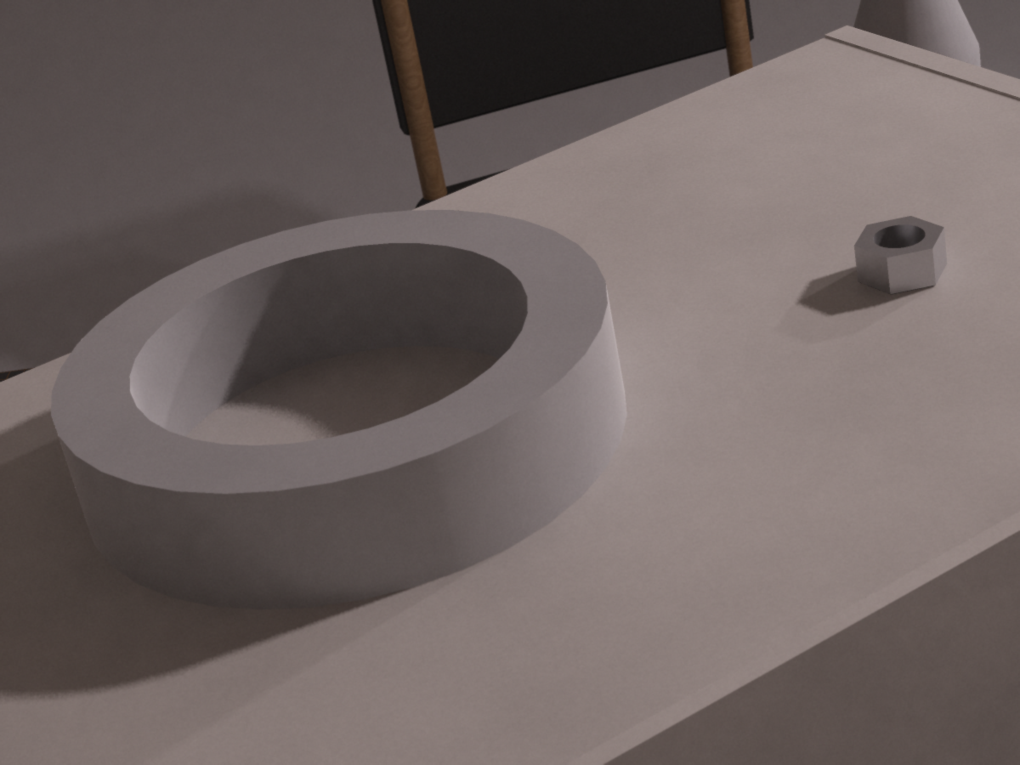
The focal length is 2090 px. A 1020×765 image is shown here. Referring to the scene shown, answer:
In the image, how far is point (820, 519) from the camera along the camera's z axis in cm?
35.4

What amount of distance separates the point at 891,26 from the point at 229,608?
628 millimetres

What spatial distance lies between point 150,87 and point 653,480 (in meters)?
3.988

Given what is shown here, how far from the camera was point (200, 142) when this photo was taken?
154.72 inches

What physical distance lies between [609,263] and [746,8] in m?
1.986

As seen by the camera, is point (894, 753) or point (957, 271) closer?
point (894, 753)

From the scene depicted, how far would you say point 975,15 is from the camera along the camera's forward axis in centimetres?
379.6

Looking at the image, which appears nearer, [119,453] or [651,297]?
[119,453]

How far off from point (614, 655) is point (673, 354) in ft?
0.314

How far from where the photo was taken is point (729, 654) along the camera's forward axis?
0.327 m

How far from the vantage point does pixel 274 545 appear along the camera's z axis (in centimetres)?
35.3

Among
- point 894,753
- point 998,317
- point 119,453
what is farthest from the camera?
point 998,317

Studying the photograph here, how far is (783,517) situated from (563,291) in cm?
6.4

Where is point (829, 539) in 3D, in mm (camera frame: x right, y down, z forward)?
(53, 26, 349)

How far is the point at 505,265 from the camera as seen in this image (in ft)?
1.329

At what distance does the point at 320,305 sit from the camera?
43.1 cm

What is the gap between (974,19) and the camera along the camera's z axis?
3.779 m

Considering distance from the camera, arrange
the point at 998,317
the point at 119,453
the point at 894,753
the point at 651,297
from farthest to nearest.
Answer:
1. the point at 651,297
2. the point at 998,317
3. the point at 119,453
4. the point at 894,753

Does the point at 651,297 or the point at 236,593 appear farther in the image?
the point at 651,297

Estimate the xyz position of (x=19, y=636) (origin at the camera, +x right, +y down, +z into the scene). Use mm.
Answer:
(-86, 44, 366)

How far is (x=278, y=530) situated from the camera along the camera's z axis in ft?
1.151

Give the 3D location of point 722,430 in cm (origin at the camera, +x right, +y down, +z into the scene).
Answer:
(3.9, 0.9, 38.5)
